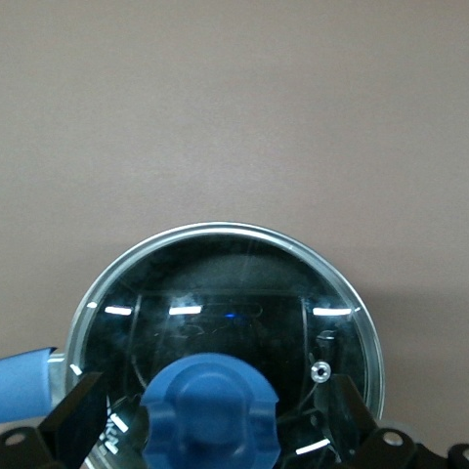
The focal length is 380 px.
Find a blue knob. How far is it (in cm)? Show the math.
Location: (208, 410)
Opposite edges: (147, 410), (276, 410)
Span in the image = 276 - 147 = 129 px
Actual span ≈ 5.4 cm
Depth = focal length × actual span / span in the image = 380 × 5.4 / 129 = 15.9 cm
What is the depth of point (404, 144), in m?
0.279
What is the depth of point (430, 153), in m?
0.279
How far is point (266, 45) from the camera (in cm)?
27.9
